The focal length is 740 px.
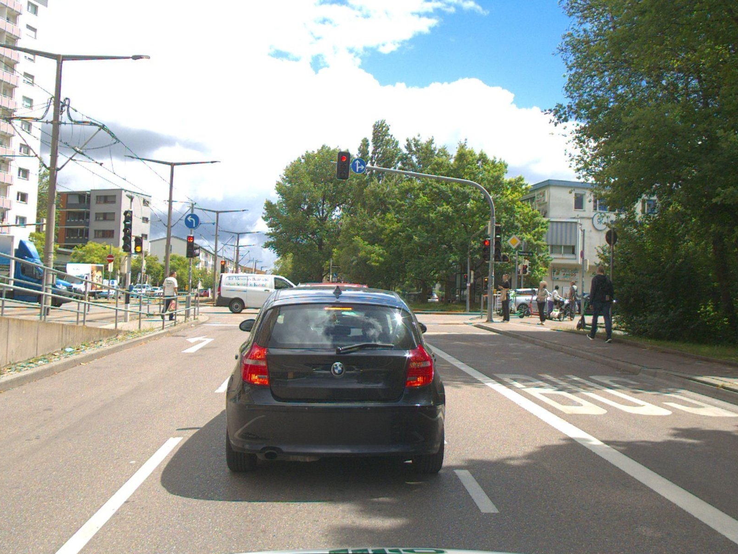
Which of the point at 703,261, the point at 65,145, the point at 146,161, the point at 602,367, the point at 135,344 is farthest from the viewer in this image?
the point at 146,161

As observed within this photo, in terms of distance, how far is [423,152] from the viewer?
74.1m

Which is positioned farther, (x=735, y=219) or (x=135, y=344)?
(x=735, y=219)

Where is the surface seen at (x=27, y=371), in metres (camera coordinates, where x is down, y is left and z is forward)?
(1.31, 4.96, 10.71)

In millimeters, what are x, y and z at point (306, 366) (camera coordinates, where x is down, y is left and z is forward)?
(600, 440, 5227)

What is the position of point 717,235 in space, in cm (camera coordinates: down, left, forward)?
(-105, -926, 2005)

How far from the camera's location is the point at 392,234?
65728mm

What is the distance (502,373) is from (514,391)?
87.9 inches

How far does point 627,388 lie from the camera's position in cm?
1128

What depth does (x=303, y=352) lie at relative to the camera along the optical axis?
5.23m

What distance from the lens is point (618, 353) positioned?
51.5ft

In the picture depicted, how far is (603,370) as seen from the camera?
13.7m

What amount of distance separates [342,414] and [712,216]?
688 inches

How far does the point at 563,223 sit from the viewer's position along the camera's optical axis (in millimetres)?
62716

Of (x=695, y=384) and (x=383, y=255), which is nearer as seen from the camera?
(x=695, y=384)

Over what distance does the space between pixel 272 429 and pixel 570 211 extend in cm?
6135

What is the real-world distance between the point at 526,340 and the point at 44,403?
14295 millimetres

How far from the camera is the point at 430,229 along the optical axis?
191 feet

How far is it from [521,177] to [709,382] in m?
48.5

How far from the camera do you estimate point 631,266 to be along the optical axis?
73.7ft

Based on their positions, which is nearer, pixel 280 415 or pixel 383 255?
pixel 280 415

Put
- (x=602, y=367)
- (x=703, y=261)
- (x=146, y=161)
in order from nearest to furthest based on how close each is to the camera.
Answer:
(x=602, y=367) < (x=703, y=261) < (x=146, y=161)

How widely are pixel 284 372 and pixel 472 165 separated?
5564 cm
